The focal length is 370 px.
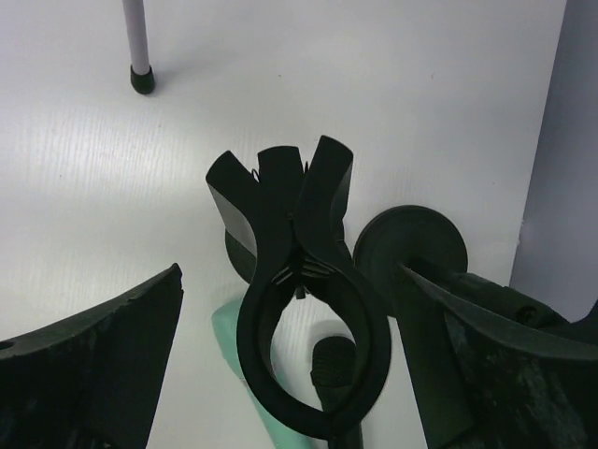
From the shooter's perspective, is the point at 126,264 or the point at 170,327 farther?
the point at 126,264

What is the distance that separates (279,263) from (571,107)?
14.75 inches

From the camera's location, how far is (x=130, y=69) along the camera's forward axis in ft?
0.997

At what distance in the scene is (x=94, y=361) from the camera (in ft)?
0.281

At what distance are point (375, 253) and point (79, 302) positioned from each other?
0.279m

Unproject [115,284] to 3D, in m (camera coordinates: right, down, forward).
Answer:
(-0.174, 0.054, 0.340)

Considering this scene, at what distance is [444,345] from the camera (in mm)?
96

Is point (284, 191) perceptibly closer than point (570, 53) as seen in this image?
Yes

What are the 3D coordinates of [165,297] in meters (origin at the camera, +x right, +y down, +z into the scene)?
(-0.048, 0.025, 0.130)

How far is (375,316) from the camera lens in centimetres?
11.3

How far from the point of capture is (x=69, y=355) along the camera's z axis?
0.076 m

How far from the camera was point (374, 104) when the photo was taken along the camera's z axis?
13.52 inches

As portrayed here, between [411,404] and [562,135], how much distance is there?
1.001ft

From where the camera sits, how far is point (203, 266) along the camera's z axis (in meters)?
0.344

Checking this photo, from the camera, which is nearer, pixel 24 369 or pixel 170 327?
pixel 24 369

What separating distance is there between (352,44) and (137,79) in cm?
19.4

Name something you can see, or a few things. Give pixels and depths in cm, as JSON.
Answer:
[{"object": "clip-topped pole", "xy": [299, 282], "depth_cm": 13.4}]

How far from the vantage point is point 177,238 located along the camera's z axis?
13.40 inches
